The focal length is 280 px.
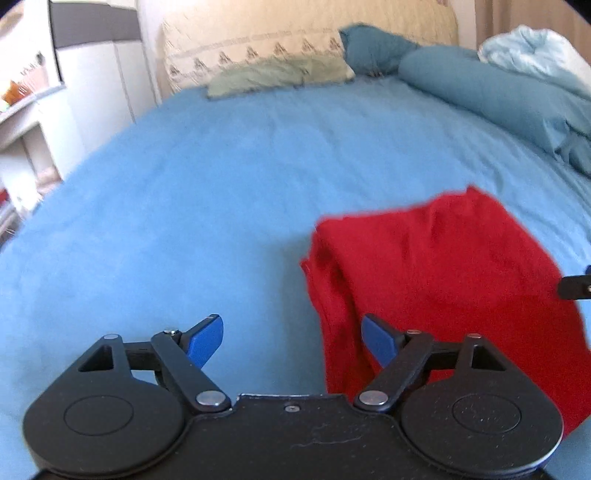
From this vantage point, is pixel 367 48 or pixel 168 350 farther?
pixel 367 48

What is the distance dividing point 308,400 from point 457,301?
15.7cm

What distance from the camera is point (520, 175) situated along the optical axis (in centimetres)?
33.5

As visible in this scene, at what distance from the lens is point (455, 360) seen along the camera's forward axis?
3.34 inches

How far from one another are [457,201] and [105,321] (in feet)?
1.183

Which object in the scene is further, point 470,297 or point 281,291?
point 281,291

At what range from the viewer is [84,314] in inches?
8.19

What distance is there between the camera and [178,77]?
1.179m

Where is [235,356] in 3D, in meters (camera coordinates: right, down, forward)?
(-0.041, 0.068, 0.177)

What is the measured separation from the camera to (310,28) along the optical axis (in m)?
1.082

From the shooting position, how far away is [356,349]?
0.534 feet

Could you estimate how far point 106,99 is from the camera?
2.814 ft

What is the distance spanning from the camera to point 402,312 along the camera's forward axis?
17.0 centimetres

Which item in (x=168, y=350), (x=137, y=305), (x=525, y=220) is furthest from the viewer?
(x=525, y=220)

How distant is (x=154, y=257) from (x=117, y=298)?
0.196ft

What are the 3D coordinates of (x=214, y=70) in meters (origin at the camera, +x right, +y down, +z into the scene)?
(-0.435, -1.006, 1.180)

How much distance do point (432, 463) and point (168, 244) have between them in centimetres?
29.4

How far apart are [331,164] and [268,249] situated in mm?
197

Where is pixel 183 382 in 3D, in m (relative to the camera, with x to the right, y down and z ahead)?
(-0.031, 0.035, 0.066)

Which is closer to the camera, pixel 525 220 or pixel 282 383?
pixel 282 383

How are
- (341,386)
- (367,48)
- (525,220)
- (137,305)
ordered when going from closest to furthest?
(341,386)
(137,305)
(525,220)
(367,48)

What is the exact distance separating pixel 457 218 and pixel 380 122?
413 mm

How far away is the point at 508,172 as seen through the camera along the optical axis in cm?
34.3
